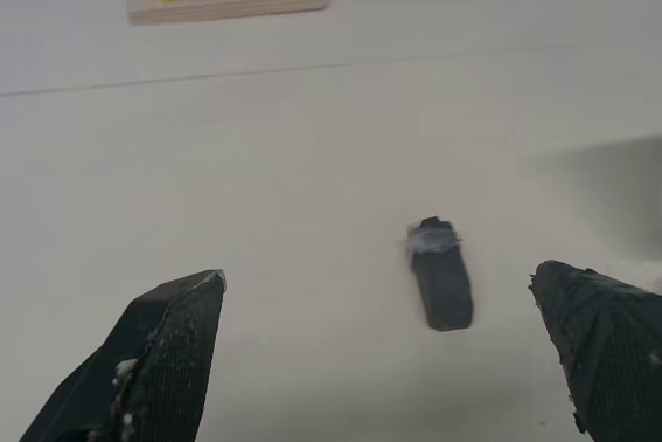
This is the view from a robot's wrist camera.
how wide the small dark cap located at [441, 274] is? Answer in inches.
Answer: 0.7
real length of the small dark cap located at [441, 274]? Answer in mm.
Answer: 42
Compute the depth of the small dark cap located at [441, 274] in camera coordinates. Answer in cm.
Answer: 15.7
